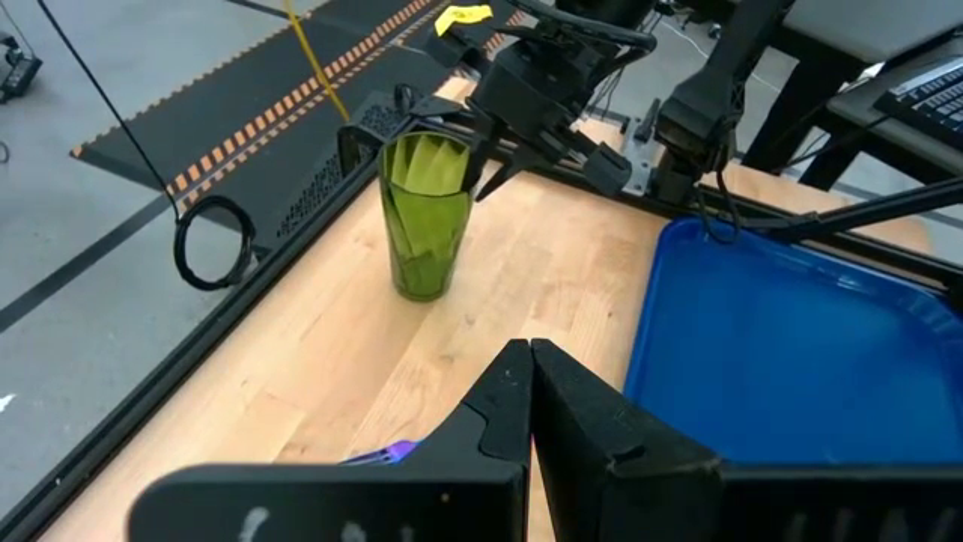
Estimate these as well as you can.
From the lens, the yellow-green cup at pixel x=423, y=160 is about 43.7 cm away.
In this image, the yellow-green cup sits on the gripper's left.
